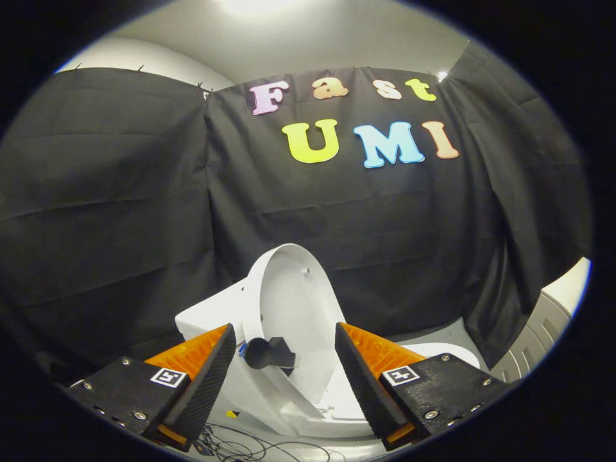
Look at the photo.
- Please tell me the depth of point (234,253) as seen from the camera.
- 106.7 cm
- Find the depth of point (375,260).
- 104.0 cm
- distance camera point (323,131)
- 112.9 cm
- How far is point (346,244) from where the picture was taken?
- 106.5 cm
- Does the gap between the lens and point (294,193) exceed 300 cm? Write 1 for yes and 0 for no.
- 0
- Tell me the distance from the camera to point (258,176).
- 112.9 cm
- dist point (323,131) to point (234,253)?
- 95.7 cm
- Estimate, in the real 3D scene, the distance from point (346,244) to point (294,193).
- 41.4 cm
